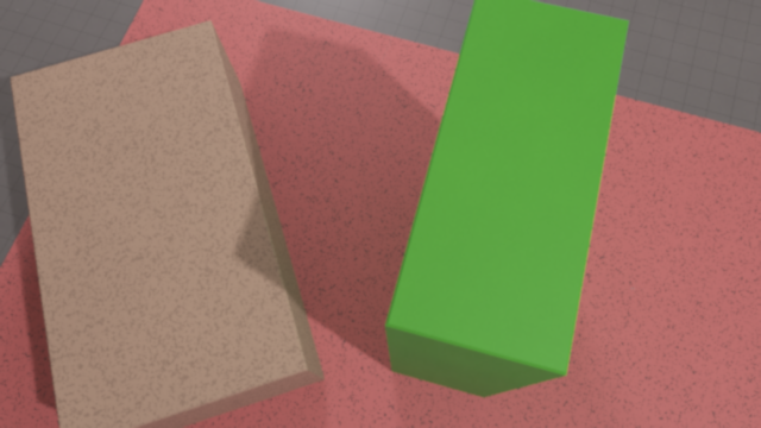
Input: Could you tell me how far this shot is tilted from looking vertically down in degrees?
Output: 19°
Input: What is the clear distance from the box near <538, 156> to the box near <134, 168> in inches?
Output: 1.5 in
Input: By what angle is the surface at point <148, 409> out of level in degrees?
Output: 0°
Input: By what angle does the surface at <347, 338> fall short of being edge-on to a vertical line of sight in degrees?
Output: 90°
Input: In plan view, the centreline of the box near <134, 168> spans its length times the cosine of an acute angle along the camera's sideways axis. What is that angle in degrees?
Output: 72°
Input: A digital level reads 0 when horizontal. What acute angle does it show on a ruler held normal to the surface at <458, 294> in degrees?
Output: 90°
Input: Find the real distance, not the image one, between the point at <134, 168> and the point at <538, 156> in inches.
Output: 8.4 in
